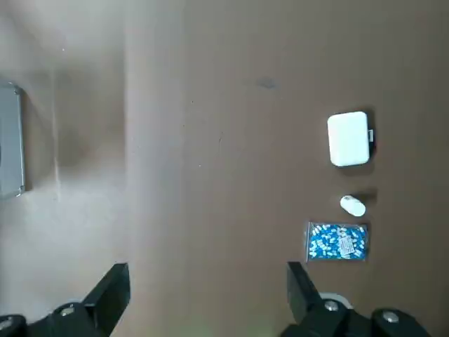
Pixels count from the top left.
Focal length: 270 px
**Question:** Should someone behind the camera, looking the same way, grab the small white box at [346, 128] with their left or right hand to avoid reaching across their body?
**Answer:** Right.

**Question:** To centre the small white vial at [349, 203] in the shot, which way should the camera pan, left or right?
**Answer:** Right.

